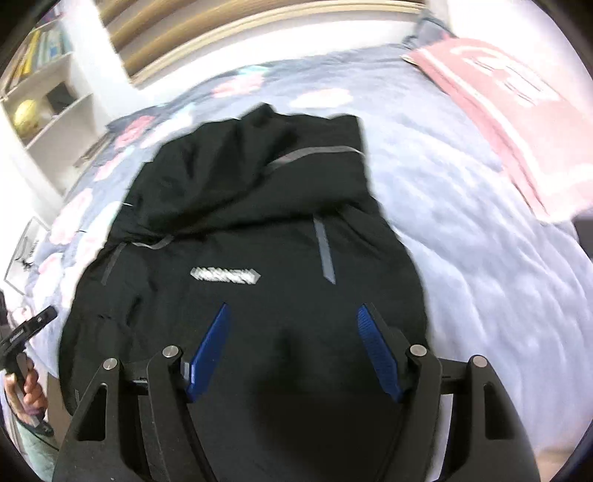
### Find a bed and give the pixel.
[482, 260]

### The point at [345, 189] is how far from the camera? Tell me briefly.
From the viewpoint of this photo, the point at [345, 189] is 22.9 centimetres away.

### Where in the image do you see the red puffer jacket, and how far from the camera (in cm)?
No red puffer jacket in view, so I can't say.

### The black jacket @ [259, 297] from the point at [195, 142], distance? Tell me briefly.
The real-world distance between the black jacket @ [259, 297] and the point at [195, 142] is approximately 29.3 centimetres.

